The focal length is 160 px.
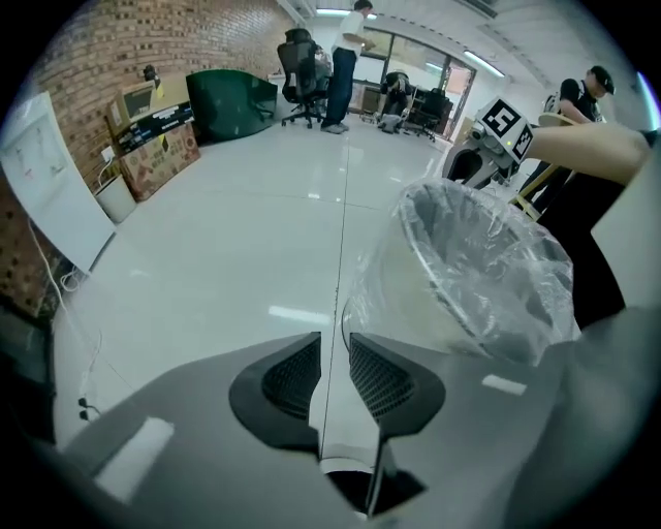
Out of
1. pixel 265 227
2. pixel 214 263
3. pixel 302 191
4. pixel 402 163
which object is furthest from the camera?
pixel 402 163

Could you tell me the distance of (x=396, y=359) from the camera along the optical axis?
0.069 meters

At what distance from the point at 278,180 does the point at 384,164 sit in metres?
0.768

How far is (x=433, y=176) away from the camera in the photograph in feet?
3.461

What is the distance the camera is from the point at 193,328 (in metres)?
0.294

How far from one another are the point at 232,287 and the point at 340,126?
192.3cm

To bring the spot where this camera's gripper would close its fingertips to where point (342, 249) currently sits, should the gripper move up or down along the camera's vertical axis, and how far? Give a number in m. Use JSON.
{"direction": "up", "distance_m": 0.081}

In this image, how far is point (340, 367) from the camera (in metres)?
0.299

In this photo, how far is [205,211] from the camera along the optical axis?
534 millimetres

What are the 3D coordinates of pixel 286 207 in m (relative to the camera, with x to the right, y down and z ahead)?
(-0.181, -0.201, 0.585)

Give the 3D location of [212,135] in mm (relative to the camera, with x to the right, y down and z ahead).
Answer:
(-1208, -1231, 1082)

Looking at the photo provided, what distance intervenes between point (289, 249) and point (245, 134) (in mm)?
1594

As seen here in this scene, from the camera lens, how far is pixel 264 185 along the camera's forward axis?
0.669m

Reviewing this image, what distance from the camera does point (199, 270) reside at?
0.386m

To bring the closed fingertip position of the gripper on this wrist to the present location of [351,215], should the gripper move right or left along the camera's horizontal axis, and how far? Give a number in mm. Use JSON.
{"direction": "right", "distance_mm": 68}

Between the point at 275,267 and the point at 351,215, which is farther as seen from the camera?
the point at 351,215

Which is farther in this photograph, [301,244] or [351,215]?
[351,215]

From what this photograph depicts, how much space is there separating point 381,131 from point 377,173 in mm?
1805

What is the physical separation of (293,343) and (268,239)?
45.2 centimetres

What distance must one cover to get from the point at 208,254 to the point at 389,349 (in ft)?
1.814

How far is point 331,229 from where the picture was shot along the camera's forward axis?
538mm

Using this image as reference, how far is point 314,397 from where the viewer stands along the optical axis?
257 millimetres

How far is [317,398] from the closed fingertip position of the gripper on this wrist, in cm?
28.1

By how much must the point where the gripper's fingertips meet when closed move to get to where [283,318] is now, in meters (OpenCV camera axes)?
(-0.125, 0.092, 0.239)

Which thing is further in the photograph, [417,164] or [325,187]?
[417,164]

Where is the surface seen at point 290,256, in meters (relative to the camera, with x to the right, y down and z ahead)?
(-0.124, -0.004, 0.455)

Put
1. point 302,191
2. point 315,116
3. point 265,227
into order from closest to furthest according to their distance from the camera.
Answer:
point 265,227 → point 302,191 → point 315,116
